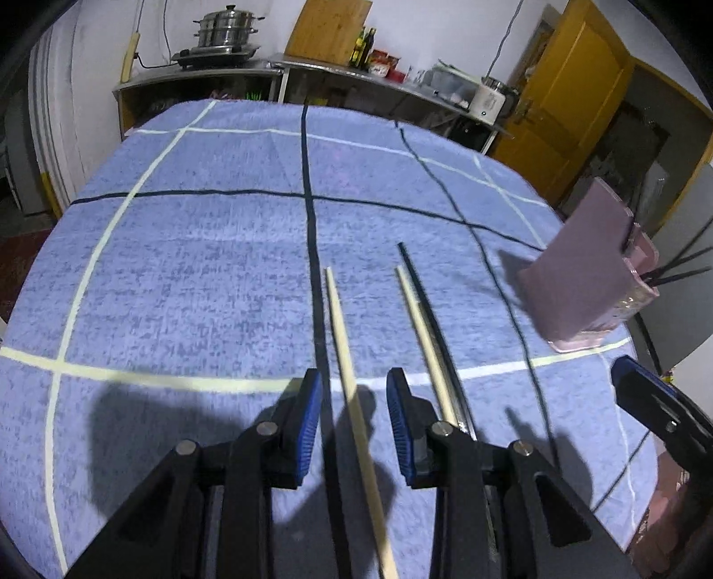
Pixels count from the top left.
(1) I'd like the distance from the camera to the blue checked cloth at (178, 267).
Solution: 14.5 centimetres
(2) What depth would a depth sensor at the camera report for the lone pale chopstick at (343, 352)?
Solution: 14.6 centimetres
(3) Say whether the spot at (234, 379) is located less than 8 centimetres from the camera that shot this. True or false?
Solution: false
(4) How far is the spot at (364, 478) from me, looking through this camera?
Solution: 11.2 centimetres
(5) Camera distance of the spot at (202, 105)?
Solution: 30.5 centimetres
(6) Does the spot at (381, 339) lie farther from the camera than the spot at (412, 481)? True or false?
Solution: true
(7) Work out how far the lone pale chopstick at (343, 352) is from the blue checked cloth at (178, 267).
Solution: 11.4 centimetres
